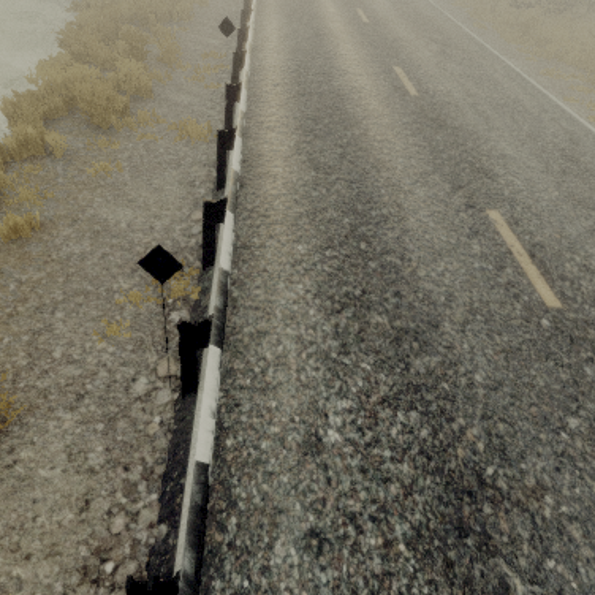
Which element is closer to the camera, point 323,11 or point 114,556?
point 114,556

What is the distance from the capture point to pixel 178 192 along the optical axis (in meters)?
7.58

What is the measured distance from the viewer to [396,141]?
9.36 meters

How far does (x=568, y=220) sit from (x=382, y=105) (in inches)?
190

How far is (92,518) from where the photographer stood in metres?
3.33

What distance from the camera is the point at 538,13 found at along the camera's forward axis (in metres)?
21.4

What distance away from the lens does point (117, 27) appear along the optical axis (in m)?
14.3

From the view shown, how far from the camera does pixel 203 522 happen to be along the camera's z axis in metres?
2.49

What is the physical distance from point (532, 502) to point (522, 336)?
202 cm

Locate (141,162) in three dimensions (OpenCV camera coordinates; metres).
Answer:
(-2.47, -2.05, 8.28)

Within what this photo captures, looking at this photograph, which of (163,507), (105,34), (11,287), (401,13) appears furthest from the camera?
(401,13)

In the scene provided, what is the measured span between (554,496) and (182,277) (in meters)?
4.02

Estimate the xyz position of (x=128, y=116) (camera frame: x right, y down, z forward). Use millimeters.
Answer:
(-3122, -3224, 9784)

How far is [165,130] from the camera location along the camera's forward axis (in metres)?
9.45

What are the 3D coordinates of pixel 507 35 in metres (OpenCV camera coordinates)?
(7.07, -8.68, 19.49)

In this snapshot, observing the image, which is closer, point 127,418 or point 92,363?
point 127,418

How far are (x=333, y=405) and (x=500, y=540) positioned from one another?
1.59m

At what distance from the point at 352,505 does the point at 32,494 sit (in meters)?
2.33

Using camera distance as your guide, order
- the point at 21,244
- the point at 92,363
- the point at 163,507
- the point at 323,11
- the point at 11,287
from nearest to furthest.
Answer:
the point at 163,507 → the point at 92,363 → the point at 11,287 → the point at 21,244 → the point at 323,11

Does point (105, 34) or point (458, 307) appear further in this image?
point (105, 34)

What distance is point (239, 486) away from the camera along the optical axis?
11.5 feet

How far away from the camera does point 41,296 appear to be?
5294 millimetres

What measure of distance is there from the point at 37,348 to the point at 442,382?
3.77 metres
